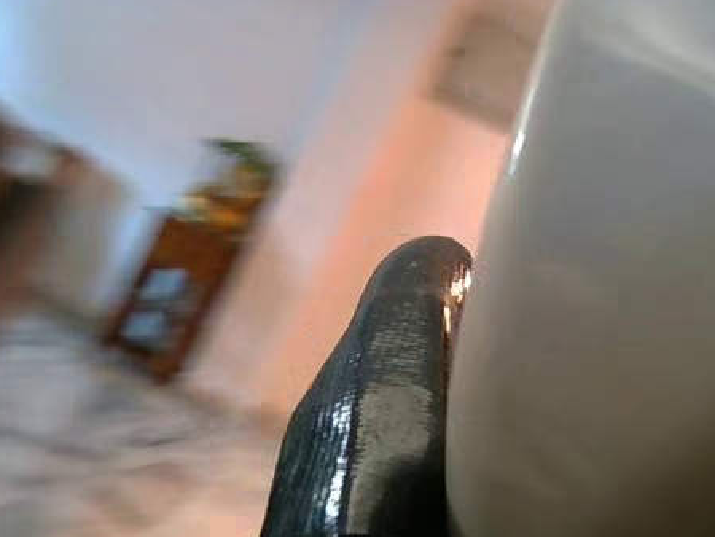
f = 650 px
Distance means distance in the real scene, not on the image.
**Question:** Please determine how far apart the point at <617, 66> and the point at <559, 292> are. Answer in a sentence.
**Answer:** The segment joining the point at <617, 66> and the point at <559, 292> has a length of 2.1 cm.

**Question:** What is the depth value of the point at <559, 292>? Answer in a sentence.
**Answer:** The camera is separated from the point at <559, 292> by 5.9 cm.

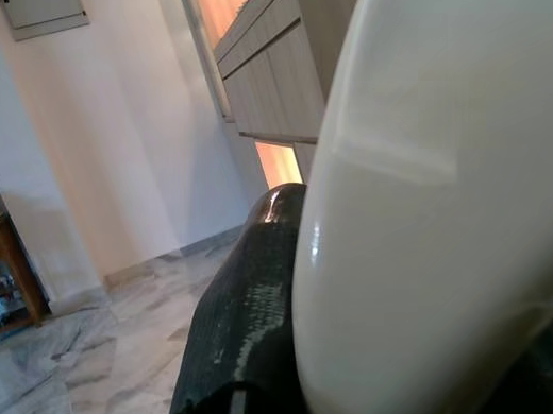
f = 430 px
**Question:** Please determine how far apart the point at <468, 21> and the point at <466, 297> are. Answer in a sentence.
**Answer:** The segment joining the point at <468, 21> and the point at <466, 297> has a length of 3.5 cm.

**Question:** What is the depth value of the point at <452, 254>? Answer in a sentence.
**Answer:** The camera is separated from the point at <452, 254> by 5.6 cm.

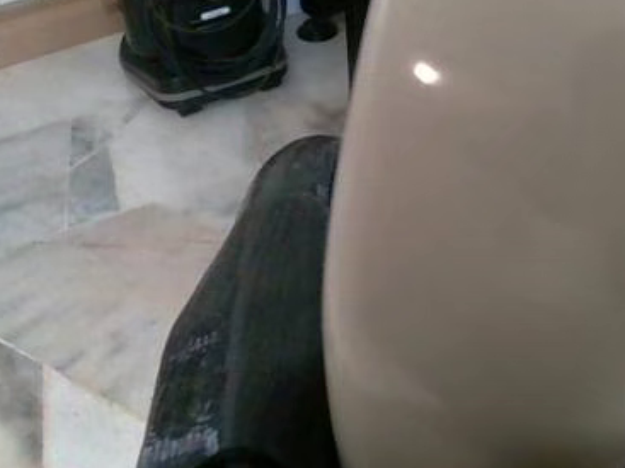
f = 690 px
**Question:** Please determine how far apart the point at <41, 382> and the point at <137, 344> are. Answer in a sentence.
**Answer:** The segment joining the point at <41, 382> and the point at <137, 344> has a length of 12.5 cm.

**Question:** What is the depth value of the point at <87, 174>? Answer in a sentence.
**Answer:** The camera is separated from the point at <87, 174> by 118.4 cm.

